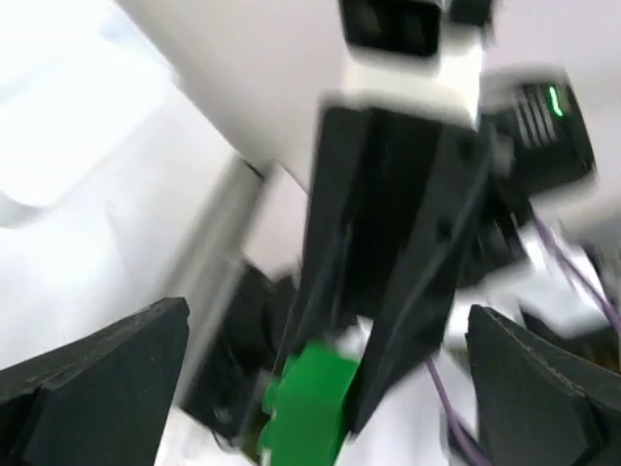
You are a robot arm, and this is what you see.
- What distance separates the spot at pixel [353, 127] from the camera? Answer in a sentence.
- I'd say 0.213 m.
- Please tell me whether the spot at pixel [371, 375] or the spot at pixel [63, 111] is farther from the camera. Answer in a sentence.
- That would be the spot at pixel [63, 111].
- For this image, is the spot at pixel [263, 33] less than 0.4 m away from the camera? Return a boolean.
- false
